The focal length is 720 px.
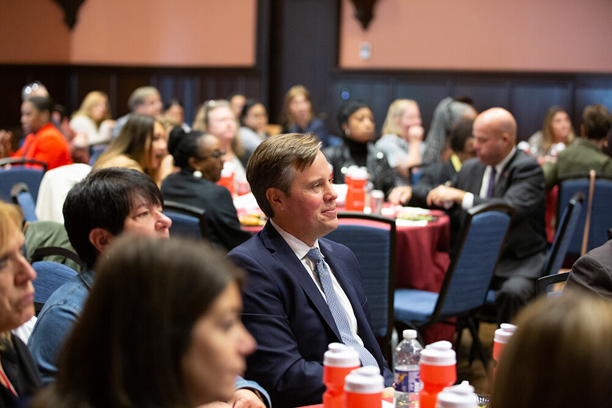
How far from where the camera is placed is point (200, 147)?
13.5 feet

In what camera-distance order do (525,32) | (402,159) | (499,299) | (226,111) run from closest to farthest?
(499,299), (226,111), (402,159), (525,32)

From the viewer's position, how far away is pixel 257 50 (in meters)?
10.3

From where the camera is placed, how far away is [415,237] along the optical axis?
395 cm

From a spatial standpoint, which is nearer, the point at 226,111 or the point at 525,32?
the point at 226,111

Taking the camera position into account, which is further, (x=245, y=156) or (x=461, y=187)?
(x=245, y=156)

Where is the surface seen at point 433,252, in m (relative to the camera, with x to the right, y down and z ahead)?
(0.74, 0.28, 4.16)

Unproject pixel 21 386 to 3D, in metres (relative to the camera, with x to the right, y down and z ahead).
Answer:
(-0.59, 0.38, 1.48)

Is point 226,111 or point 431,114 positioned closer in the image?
point 226,111

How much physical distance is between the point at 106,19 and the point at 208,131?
20.6 feet

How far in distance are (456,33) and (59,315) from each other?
854 cm

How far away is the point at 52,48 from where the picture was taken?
448 inches

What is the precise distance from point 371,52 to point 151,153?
6.22m

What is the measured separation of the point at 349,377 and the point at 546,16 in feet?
28.4

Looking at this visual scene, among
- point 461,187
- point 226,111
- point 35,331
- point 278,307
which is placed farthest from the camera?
point 226,111

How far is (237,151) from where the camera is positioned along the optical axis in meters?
5.94

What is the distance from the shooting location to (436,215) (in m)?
4.44

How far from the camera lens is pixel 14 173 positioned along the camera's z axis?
508 cm

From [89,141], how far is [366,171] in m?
4.40

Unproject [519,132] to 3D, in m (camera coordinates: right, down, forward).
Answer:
(2.80, -0.94, 9.41)

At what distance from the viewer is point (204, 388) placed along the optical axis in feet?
3.28

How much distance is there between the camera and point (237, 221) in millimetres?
3748

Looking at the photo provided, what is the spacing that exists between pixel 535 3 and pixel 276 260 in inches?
317
